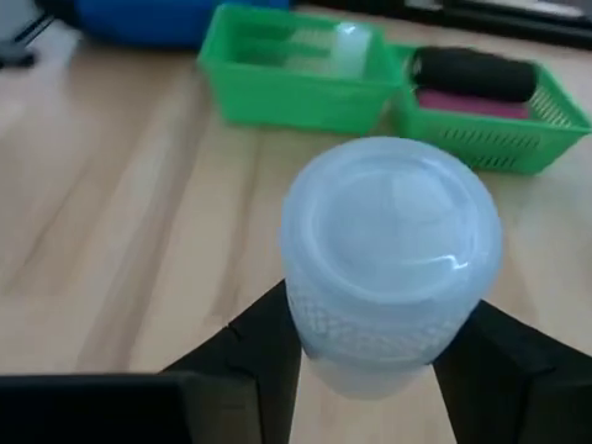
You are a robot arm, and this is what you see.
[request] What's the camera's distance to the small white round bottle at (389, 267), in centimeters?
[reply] 6.3 cm from the camera.
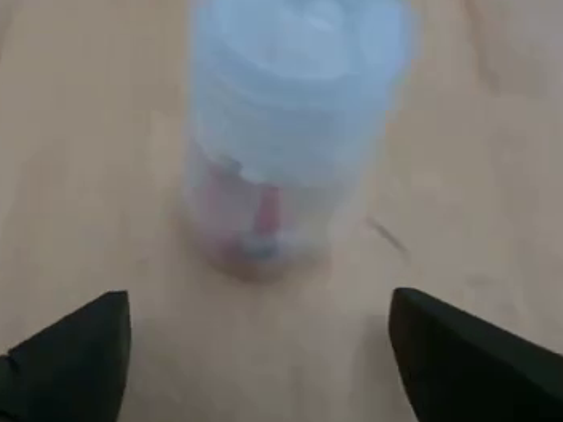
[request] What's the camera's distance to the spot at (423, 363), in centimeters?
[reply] 9.6 cm from the camera.
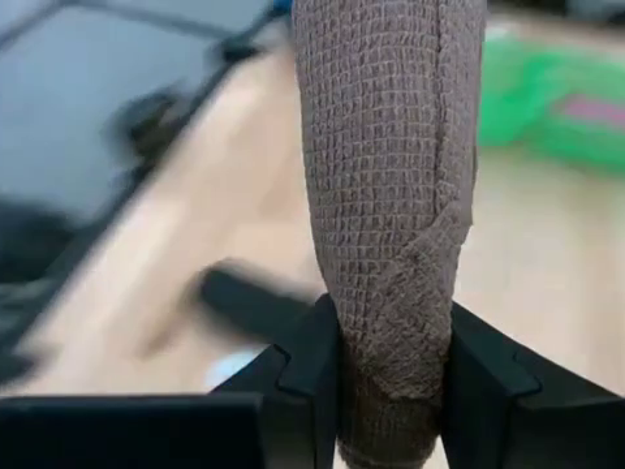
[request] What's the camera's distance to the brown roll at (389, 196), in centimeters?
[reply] 7.6 cm from the camera.
